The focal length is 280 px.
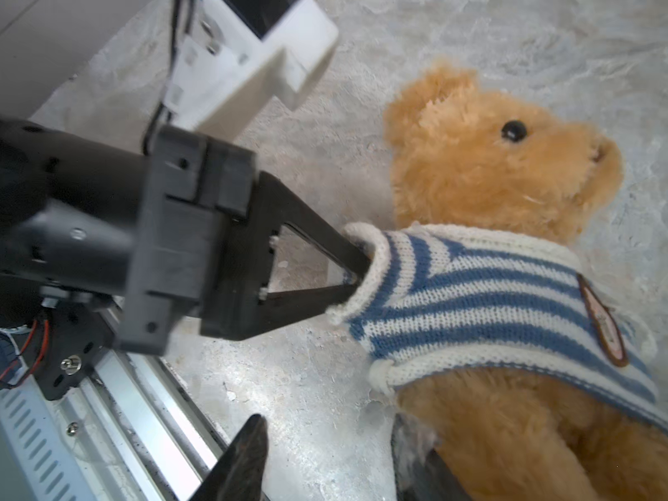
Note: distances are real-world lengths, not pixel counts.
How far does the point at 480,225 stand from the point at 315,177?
0.545ft

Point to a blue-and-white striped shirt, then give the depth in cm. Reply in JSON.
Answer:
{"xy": [480, 294], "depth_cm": 12.8}

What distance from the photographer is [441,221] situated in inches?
6.50

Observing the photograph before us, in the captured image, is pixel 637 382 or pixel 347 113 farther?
pixel 347 113

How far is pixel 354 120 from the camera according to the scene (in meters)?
0.295

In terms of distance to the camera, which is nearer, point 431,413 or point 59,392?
point 431,413

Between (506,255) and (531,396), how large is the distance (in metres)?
0.058

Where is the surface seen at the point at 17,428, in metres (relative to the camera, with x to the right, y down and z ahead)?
(-0.285, 0.149, 0.233)

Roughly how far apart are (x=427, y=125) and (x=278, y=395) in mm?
210

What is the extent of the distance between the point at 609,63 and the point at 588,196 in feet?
0.696

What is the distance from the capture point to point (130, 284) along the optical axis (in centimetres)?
7.8

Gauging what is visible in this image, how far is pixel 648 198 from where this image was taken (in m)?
0.229

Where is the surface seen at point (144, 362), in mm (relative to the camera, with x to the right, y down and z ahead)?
(-169, 93, 240)

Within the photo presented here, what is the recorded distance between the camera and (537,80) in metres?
0.279

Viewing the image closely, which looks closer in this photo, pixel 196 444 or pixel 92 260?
pixel 92 260

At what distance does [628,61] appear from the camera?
27.1 centimetres

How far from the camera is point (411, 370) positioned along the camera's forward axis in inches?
4.73

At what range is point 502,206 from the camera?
15.5 cm
